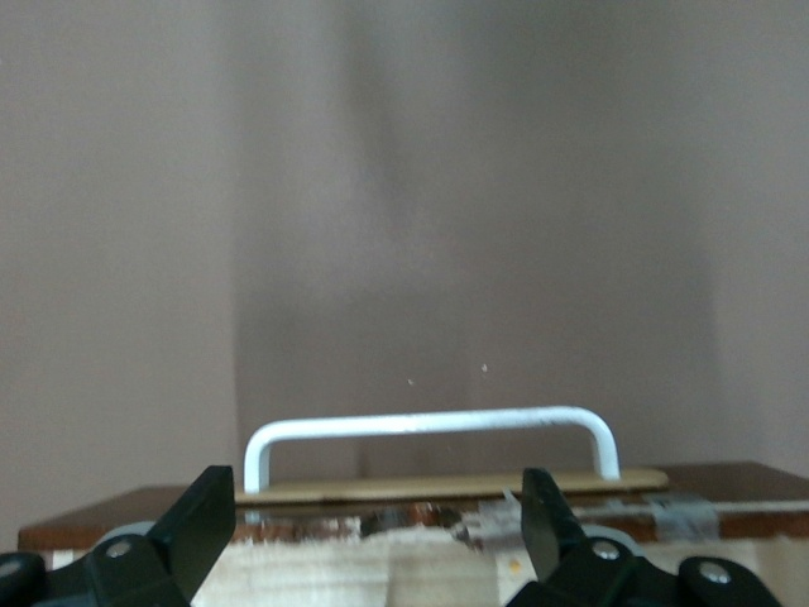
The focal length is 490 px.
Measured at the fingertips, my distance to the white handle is 121 mm.
